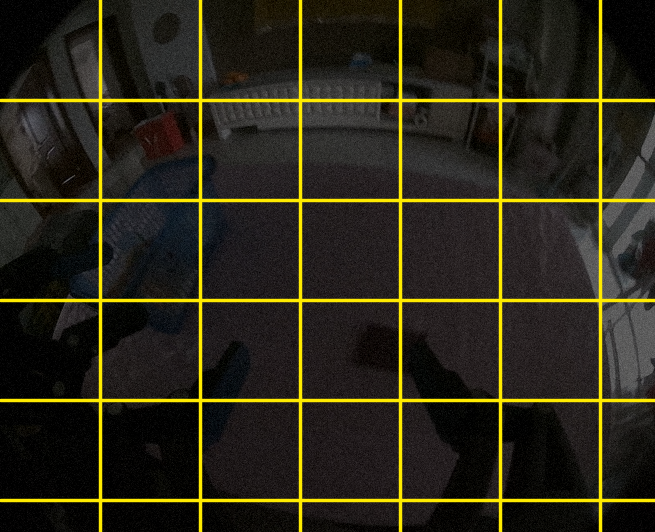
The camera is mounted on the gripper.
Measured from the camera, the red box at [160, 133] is 1332 millimetres away.
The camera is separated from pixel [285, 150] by 1329 millimetres.
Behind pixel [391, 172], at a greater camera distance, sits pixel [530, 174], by 660 millimetres.
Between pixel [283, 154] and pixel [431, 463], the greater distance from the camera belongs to pixel [283, 154].
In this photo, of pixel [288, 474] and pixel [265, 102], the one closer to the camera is pixel [288, 474].
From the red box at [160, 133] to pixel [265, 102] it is 873 millimetres.
